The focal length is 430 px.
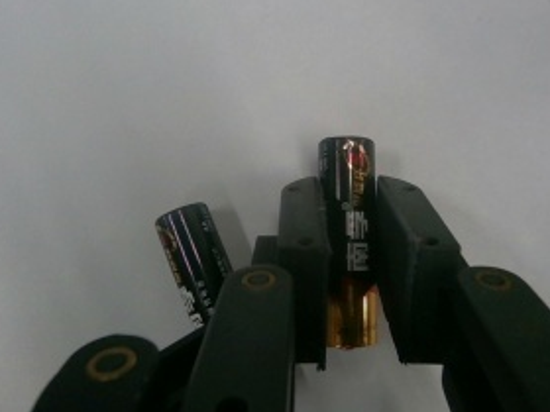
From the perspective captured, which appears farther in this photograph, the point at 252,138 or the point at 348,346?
the point at 252,138

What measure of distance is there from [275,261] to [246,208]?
0.132 ft

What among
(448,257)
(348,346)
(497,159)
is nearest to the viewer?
(448,257)

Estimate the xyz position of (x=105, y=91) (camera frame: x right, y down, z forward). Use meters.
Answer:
(-0.049, -0.034, 0.128)

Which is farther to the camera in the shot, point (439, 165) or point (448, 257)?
point (439, 165)

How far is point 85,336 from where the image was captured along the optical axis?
0.393 feet

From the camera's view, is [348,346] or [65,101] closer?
[348,346]

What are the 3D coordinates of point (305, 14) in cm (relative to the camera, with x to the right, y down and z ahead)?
(0.9, -5.6, 12.3)

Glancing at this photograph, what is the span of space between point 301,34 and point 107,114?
6.1 centimetres

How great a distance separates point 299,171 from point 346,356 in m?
0.05

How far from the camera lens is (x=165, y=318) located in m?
0.12

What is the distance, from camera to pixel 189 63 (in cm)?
12.6

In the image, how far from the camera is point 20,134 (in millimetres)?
130

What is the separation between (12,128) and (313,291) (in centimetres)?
10.8

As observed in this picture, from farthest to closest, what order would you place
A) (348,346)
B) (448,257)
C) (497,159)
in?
1. (497,159)
2. (348,346)
3. (448,257)

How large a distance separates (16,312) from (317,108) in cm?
10.0

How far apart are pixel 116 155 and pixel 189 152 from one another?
0.02m

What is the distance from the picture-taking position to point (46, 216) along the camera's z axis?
0.411 ft

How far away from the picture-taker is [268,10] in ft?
0.41

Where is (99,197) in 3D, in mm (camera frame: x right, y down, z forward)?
(-49, -3, 124)

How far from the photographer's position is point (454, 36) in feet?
0.38

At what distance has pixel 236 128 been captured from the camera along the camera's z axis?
122 mm

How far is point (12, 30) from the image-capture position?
134 mm
